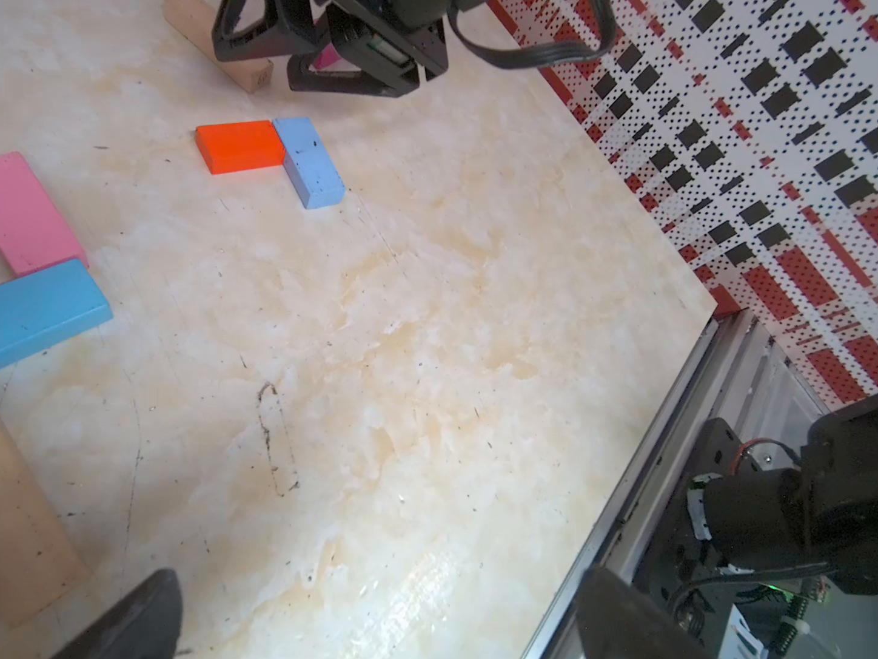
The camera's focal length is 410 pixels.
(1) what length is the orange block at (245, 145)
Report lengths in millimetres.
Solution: 52 mm.
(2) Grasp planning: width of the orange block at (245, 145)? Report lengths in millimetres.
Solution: 29 mm.
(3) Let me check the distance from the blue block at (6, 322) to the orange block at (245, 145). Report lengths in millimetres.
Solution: 162 mm.
